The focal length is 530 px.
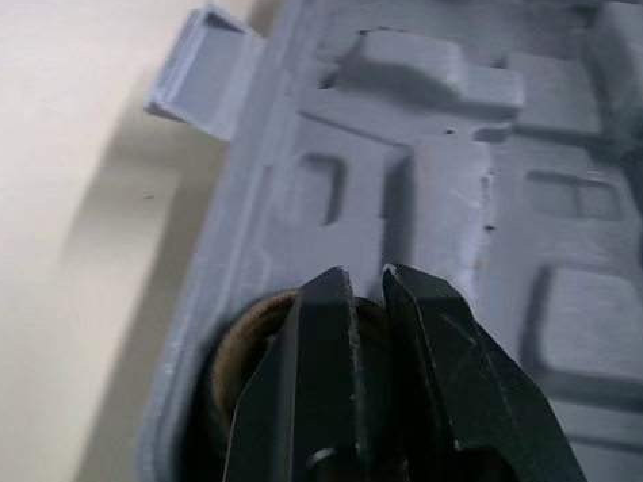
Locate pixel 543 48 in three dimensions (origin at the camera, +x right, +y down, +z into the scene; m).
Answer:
(0.075, -0.064, 0.175)

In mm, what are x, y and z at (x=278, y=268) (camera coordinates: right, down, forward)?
(-9, 6, 120)

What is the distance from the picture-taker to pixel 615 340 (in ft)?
0.364

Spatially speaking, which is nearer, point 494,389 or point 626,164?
point 494,389

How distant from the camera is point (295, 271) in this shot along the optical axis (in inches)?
4.74

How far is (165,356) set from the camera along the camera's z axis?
0.092 meters

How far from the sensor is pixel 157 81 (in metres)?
0.124

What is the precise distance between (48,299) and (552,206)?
0.126 m

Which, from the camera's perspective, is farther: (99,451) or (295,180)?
(295,180)

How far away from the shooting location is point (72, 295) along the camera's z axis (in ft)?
0.402

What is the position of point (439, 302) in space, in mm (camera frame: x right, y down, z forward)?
(18, 9, 79)

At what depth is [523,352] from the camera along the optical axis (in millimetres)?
113

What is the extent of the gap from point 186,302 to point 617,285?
9.4 cm

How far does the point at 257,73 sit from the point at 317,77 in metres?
0.027

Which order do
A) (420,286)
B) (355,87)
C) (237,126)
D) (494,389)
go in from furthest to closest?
(355,87) > (237,126) > (420,286) > (494,389)

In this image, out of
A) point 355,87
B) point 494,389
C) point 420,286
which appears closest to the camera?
point 494,389

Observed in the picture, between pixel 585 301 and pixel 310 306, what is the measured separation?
2.75 inches

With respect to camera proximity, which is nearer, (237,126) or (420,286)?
(420,286)

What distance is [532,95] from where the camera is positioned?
158mm

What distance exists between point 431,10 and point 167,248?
12.6 centimetres

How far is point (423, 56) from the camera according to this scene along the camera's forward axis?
0.148m

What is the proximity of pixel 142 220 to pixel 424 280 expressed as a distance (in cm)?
7.7

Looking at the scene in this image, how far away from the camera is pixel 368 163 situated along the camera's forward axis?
0.140 metres
